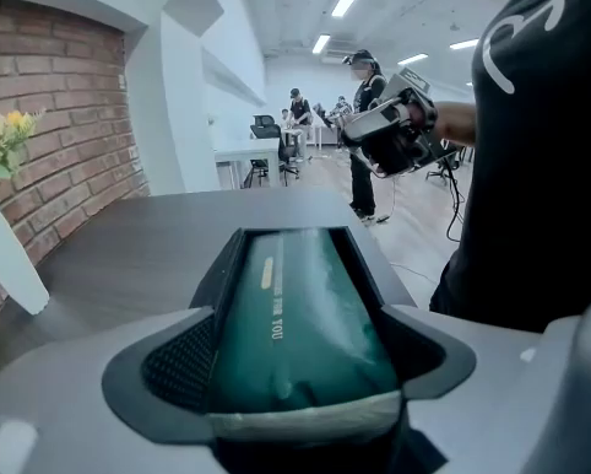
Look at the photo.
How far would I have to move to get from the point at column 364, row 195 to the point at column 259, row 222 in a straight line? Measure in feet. about 5.5 feet
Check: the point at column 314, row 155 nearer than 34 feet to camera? yes
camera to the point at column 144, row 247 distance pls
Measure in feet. about 1.0 feet
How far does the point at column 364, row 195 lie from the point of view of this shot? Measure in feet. about 5.9 feet
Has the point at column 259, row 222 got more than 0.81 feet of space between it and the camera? yes
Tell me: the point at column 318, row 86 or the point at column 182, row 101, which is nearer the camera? the point at column 182, row 101
